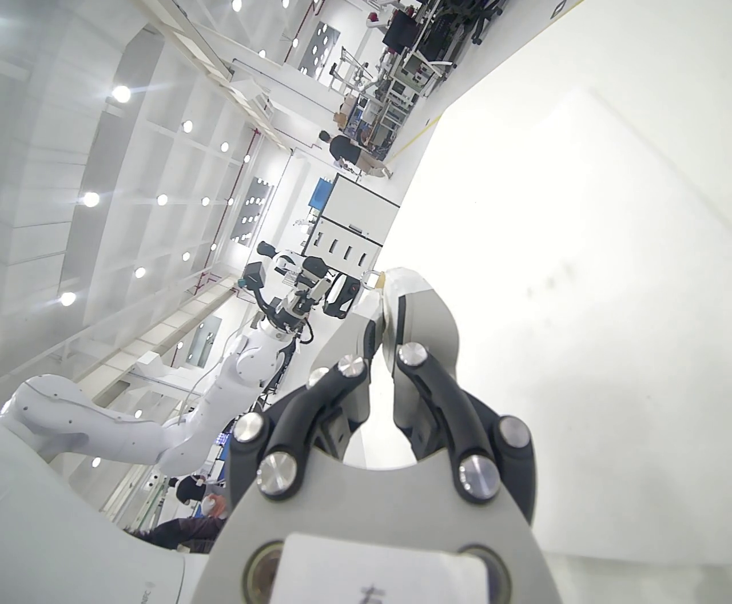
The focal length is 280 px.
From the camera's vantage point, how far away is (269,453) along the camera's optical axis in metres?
0.063

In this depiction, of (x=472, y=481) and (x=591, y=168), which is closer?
(x=472, y=481)

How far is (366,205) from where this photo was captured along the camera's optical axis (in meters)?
1.995

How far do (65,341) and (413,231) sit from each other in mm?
4815

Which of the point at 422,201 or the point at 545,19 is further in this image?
the point at 545,19

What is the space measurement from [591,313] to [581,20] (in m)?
0.327

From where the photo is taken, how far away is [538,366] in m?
0.171

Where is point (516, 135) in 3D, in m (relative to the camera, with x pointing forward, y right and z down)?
(0.298, 0.170, -0.164)

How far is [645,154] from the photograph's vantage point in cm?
15.3

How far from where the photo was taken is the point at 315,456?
2.48 inches

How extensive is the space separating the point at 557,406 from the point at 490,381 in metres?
0.057

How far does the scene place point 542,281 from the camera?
0.636 ft

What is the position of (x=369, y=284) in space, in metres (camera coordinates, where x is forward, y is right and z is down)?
(0.684, 0.014, 0.000)

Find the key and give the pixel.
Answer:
[372,279]

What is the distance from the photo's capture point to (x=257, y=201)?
5.499 metres

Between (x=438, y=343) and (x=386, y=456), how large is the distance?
27.1 cm

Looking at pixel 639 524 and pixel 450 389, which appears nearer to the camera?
pixel 450 389

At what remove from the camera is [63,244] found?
109.44 inches
